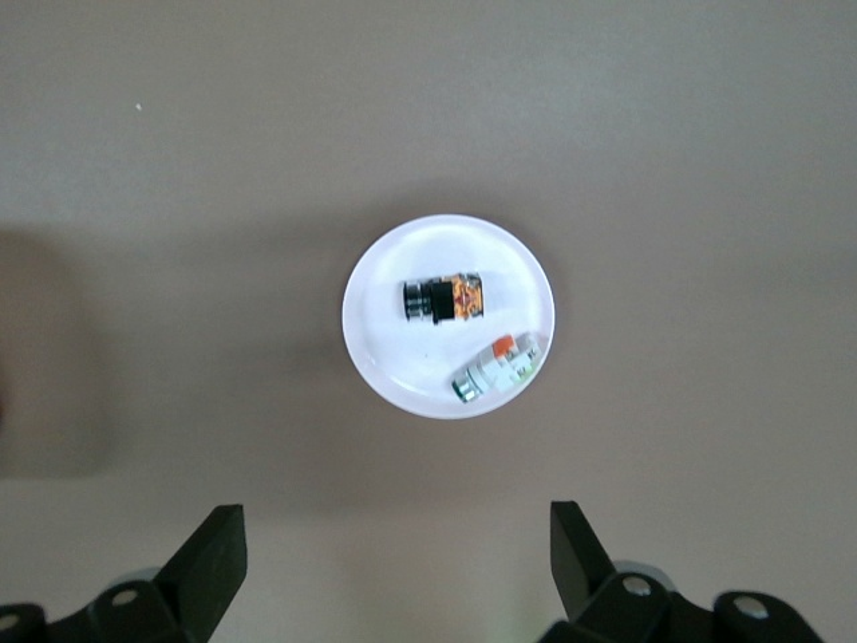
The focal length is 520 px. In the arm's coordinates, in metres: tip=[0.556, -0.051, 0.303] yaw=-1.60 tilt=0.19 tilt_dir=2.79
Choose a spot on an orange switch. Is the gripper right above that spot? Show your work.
Orange switch: at (447, 302)
Where the gripper would land: (435, 297)
Error right in the image ≈ 0.010 m
Error up in the image ≈ -0.004 m
Image right, in the arm's axes = (cos(yaw), sin(yaw)) = (cos(-1.60), sin(-1.60)) = (-0.029, -1.000)
Image up, in the arm's axes = (-sin(yaw), cos(yaw)) = (1.000, -0.029)
Move = error right × image right + error up × image up = 0.010 × (-0.029, -1.000) + (-0.004) × (1.000, -0.029) = (-0.004, -0.010) m
Target = tip + move = (0.556, -0.051) + (-0.004, -0.010) = (0.552, -0.061) m
Distance to move = √((-0.004)² + (-0.010)²) = 0.011 m
Lined up (within 0.02 m)? 0.011 < 0.02, so yes
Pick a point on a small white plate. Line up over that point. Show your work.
Small white plate: at (388, 366)
Where the gripper would land: (435, 297)
Error right in the image ≈ -0.044 m
Error up in the image ≈ -0.071 m
Image right, in the arm's axes = (cos(yaw), sin(yaw)) = (cos(-1.60), sin(-1.60)) = (-0.029, -1.000)
Image up, in the arm's axes = (-sin(yaw), cos(yaw)) = (1.000, -0.029)
Move = error right × image right + error up × image up = -0.044 × (-0.029, -1.000) + (-0.071) × (1.000, -0.029) = (-0.070, 0.046) m
Target = tip + move = (0.556, -0.051) + (-0.070, 0.046) = (0.486, -0.005) m
Distance to move = √((-0.070)² + 0.046²) = 0.084 m
Lined up before moving (within 0.02 m)? 0.084 ≥ 0.02, so no
